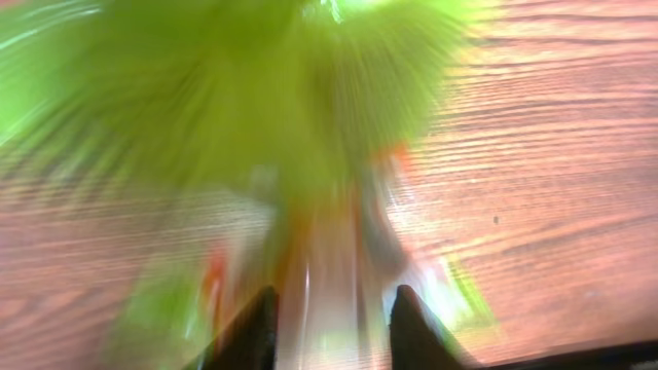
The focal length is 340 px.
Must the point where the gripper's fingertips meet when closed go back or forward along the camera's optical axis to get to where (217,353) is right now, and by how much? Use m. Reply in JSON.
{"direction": "back", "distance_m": 0.033}

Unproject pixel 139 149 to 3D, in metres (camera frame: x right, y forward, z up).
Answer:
(-0.089, 0.154, 0.017)

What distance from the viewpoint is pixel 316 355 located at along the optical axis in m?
0.279

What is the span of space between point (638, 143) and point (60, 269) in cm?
33.9

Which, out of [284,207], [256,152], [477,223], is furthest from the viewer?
[477,223]

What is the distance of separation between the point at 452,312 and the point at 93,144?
0.270m

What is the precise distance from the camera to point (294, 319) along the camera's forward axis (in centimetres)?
24.8

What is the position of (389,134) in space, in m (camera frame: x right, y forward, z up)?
(0.029, 0.165, 0.026)

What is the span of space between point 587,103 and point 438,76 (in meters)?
0.084

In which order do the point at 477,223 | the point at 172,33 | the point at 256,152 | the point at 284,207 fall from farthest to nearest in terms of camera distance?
the point at 477,223 → the point at 284,207 → the point at 256,152 → the point at 172,33

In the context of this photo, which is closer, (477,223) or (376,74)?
(376,74)

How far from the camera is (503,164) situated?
0.185 metres

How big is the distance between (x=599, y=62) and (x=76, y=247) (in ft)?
0.932

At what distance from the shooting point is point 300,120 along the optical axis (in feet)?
0.508

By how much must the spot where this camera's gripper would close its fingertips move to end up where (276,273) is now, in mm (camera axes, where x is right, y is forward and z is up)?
(-34, 121, -23)

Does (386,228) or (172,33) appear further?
(386,228)

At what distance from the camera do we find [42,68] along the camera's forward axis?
0.129 meters

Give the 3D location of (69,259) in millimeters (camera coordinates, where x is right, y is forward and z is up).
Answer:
(-149, 188, -42)

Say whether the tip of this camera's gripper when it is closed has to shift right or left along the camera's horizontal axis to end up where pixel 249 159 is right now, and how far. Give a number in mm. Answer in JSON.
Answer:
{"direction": "left", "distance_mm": 39}

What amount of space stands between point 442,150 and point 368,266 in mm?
93

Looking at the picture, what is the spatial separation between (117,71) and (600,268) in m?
0.343

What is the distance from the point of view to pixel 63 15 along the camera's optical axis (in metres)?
0.119

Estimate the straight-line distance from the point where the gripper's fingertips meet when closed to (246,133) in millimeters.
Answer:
92

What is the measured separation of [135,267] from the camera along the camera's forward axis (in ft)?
0.650

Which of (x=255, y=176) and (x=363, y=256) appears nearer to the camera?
(x=255, y=176)

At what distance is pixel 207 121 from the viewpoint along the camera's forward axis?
150 millimetres

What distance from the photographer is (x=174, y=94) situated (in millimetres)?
141
